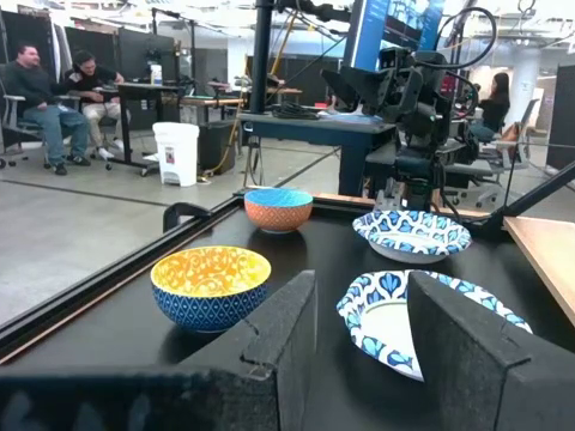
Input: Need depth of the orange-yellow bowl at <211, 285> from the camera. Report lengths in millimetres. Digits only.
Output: 459
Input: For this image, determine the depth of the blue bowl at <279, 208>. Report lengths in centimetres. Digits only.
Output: 63.3
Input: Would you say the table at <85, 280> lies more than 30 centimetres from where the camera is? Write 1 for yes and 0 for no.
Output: 1
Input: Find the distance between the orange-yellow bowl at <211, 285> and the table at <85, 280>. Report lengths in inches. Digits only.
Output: 5.8
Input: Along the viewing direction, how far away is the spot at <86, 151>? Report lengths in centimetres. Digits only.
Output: 487.9
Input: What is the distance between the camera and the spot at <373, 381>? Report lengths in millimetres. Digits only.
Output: 334
